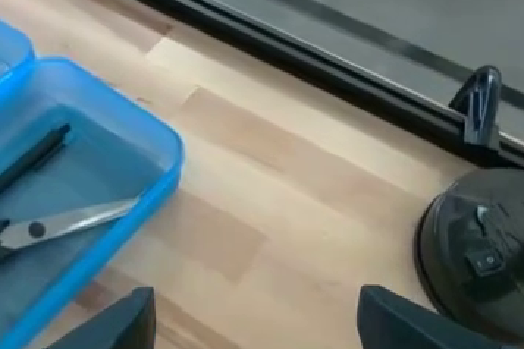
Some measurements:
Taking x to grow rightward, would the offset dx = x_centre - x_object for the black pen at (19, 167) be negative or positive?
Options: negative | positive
positive

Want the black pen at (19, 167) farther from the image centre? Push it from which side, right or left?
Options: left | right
right

